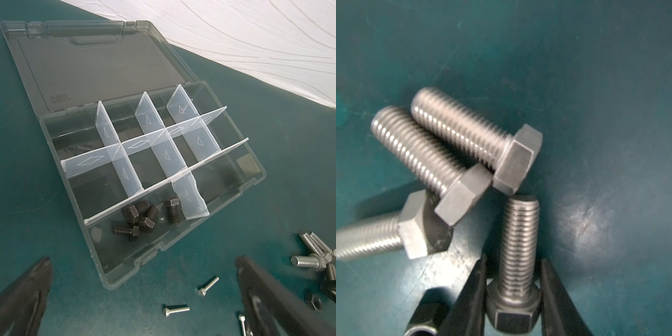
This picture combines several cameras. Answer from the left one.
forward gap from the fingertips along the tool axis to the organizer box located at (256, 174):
8.3 in.
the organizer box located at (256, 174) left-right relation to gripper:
Right.
